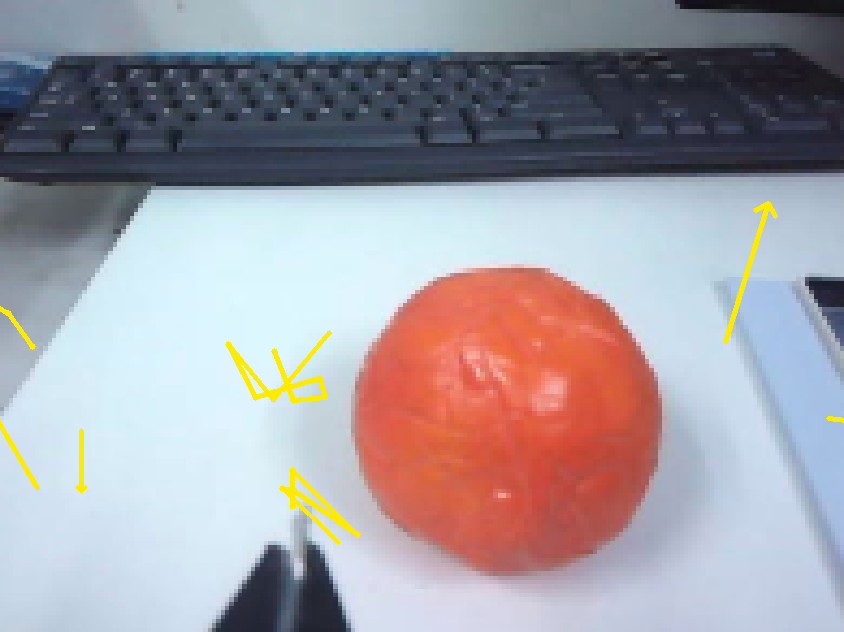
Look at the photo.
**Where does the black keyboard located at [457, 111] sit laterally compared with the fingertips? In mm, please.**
right: 44 millimeters

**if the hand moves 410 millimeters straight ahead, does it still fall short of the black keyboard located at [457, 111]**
no

